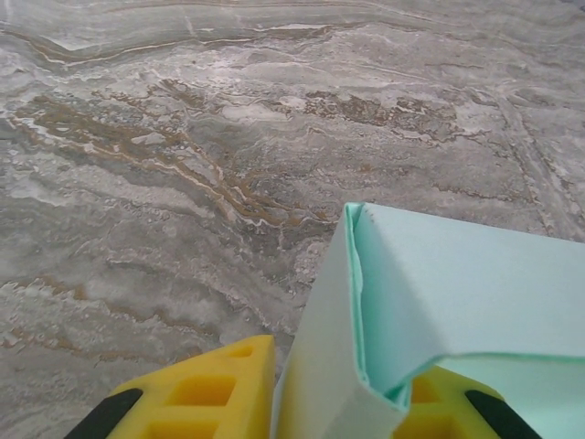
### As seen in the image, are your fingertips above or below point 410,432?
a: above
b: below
a: above

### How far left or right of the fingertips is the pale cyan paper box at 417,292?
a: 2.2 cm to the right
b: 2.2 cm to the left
a: 2.2 cm to the right

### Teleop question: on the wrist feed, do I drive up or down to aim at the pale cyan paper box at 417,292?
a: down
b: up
b: up

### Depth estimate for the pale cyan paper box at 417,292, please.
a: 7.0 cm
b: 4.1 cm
a: 7.0 cm

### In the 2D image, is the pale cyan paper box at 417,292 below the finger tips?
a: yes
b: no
b: no

